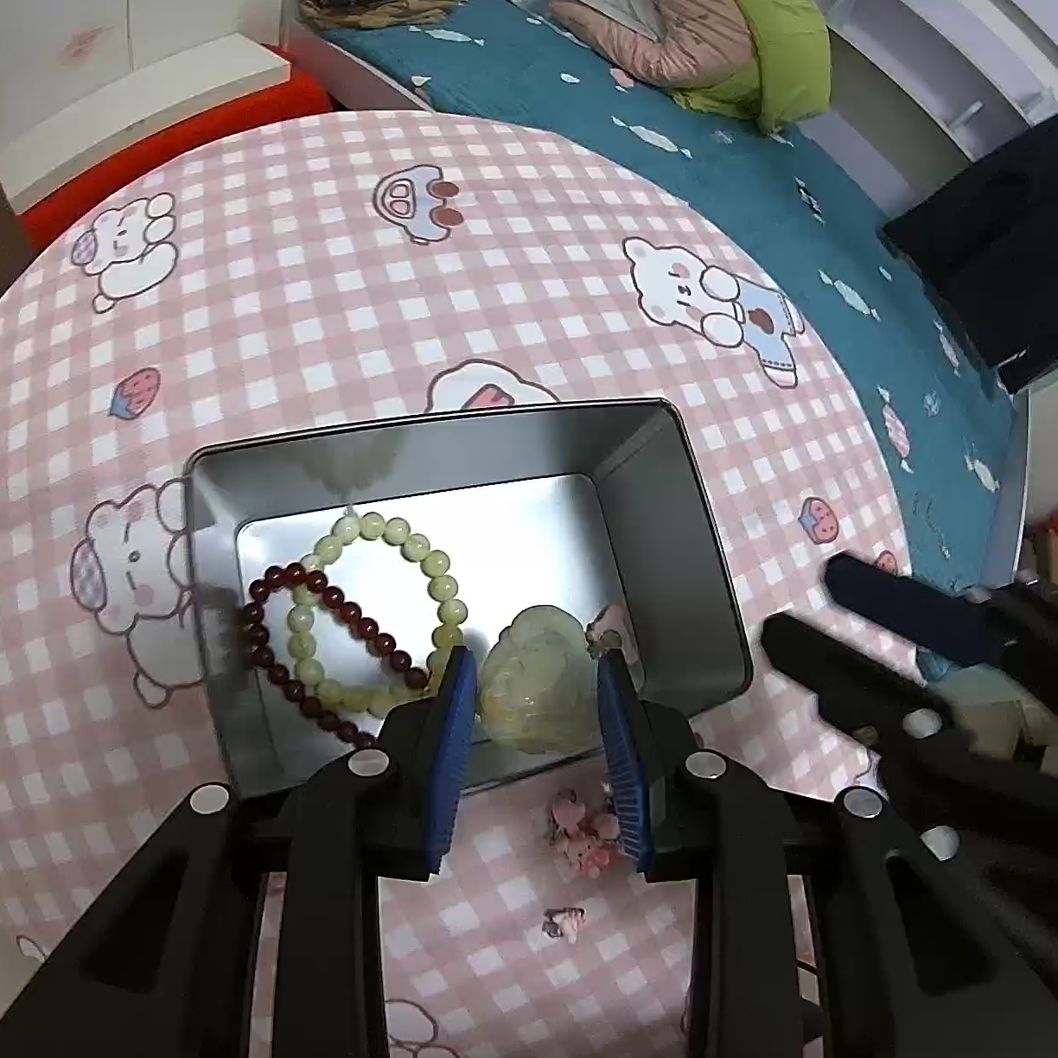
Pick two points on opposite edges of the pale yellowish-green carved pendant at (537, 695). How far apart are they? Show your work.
Real span: about 3.7 cm
Edge pixels: (533, 607), (540, 754)
Span in the image = sqrt((540 - 533)^2 + (754 - 607)^2) = 147 px
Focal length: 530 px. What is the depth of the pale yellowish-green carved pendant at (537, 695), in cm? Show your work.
Distance from the camera = focal length * real span / span in the image = 530 * 3.7 / 147 = 13.3 cm
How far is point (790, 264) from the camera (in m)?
0.806
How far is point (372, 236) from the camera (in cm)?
21.9
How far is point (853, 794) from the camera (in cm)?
6.4
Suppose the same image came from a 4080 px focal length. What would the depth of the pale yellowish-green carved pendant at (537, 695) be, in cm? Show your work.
Distance from the camera = focal length * real span / span in the image = 4080 * 3.7 / 147 = 102.7 cm
